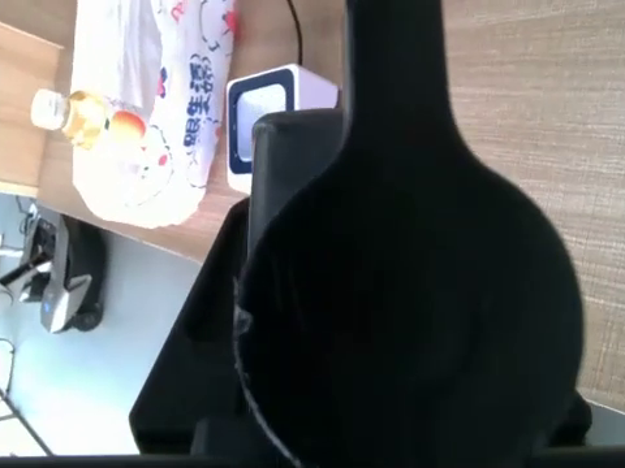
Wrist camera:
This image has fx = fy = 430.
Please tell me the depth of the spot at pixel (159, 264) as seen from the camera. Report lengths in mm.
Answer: Approximately 1826 millimetres.
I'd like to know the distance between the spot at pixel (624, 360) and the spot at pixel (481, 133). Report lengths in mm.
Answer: Approximately 177 millimetres.
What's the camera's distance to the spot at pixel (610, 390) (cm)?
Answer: Approximately 26.6 centimetres.
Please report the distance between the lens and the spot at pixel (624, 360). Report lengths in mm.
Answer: Approximately 264 millimetres.
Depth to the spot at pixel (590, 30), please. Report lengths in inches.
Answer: Approximately 11.7 inches.
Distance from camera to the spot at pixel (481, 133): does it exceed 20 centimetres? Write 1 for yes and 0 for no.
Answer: 1
